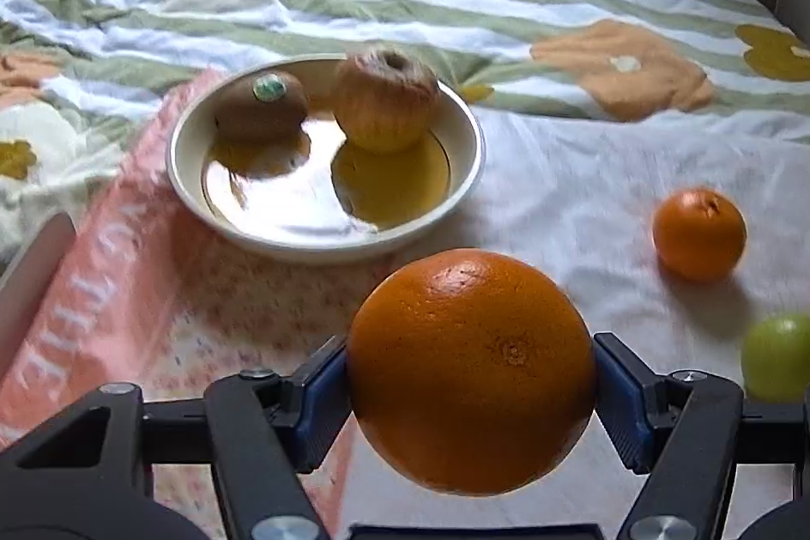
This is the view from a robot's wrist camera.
To get the large orange seen at (471, 372) over to the brownish apple, would it have to move closer to the camera or farther from the camera?
farther
I'm curious, is the brownish apple wider than 100mm? Yes or no?
No.
Is the large orange seen at (471, 372) down or up from the brownish apple, going by the image?
down
In the image, should the kiwi move up or down to reach the large orange seen at (471, 372)?
down
When the kiwi is moved to the brownish apple, does it go right or left in the photo?
right
If the large orange seen at (471, 372) were pushed to the kiwi, would it move closer to the viewer or farther from the viewer?
farther
Getting the large orange seen at (471, 372) to the kiwi means moving it which way on screen, right or left?
left
